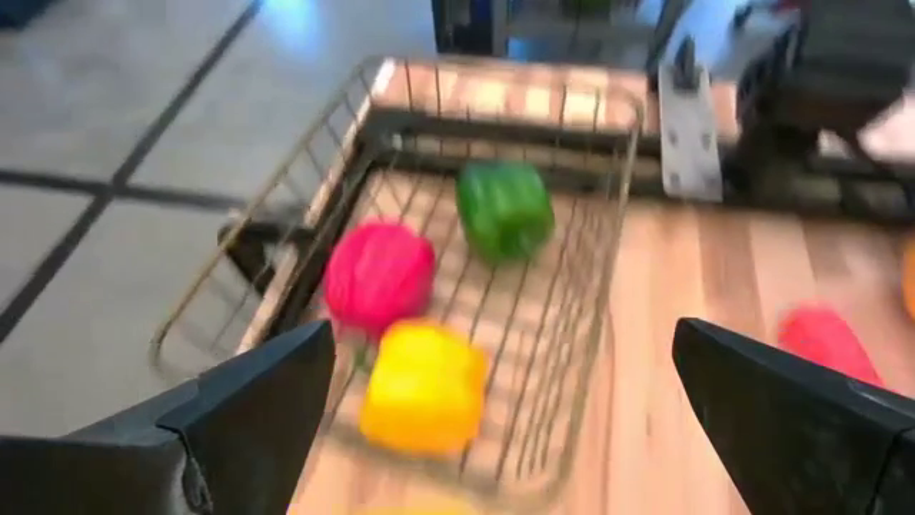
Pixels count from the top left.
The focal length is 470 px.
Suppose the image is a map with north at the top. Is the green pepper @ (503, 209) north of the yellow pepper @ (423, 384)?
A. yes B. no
A. yes
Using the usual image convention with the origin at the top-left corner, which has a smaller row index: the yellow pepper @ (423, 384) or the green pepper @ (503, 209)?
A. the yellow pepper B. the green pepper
B. the green pepper
